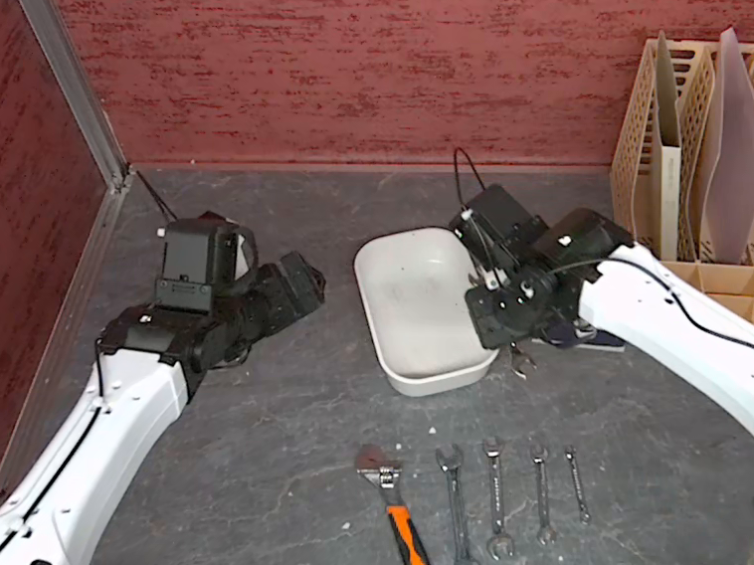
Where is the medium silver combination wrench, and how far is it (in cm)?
(500, 546), 84.2 cm
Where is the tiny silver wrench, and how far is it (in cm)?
(582, 508), 87.5 cm
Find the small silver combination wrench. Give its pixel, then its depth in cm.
(541, 480), 89.4 cm
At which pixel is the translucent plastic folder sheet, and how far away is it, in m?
(737, 180), 1.021 m
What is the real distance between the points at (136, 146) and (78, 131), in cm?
10.2
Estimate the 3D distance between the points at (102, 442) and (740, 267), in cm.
84.9
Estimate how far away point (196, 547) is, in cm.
84.2
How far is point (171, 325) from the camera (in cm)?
58.2
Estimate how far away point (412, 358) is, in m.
1.000
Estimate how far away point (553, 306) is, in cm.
59.3
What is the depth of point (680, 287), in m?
0.547
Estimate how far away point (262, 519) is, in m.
0.865
